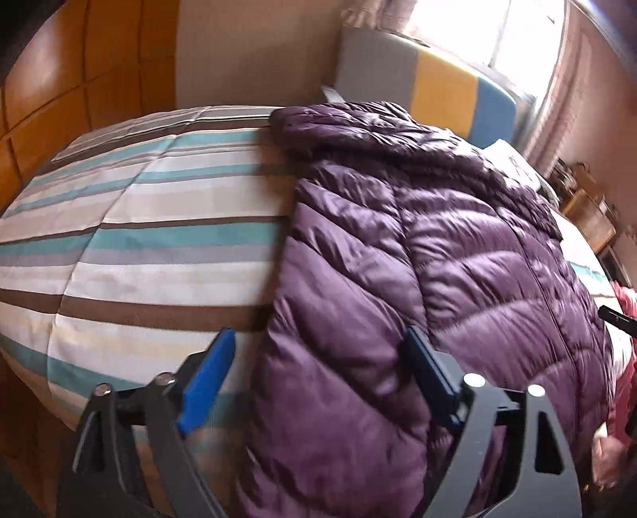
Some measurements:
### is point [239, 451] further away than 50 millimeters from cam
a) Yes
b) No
a) Yes

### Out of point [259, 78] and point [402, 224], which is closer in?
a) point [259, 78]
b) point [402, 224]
b) point [402, 224]

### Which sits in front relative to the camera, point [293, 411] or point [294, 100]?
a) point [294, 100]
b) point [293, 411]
b) point [293, 411]

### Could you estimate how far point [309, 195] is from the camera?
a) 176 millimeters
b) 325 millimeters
a) 176 millimeters

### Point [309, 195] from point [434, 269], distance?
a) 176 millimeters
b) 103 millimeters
b) 103 millimeters

